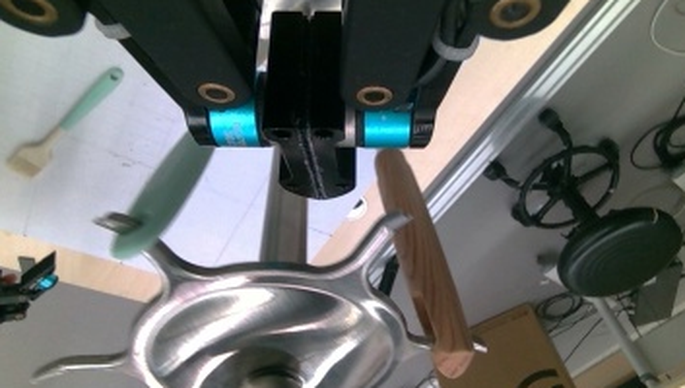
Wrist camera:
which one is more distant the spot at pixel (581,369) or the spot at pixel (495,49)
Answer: spot at pixel (581,369)
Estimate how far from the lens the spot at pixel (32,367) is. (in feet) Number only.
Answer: 6.1
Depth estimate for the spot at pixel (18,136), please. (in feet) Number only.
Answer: 1.7
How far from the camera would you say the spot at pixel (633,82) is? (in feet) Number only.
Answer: 4.0
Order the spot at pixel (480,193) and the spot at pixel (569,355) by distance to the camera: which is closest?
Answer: spot at pixel (480,193)
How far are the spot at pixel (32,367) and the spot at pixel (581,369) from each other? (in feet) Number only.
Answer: 8.7
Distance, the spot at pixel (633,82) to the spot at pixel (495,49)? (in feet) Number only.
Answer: 3.4
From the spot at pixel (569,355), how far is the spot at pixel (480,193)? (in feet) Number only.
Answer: 4.3
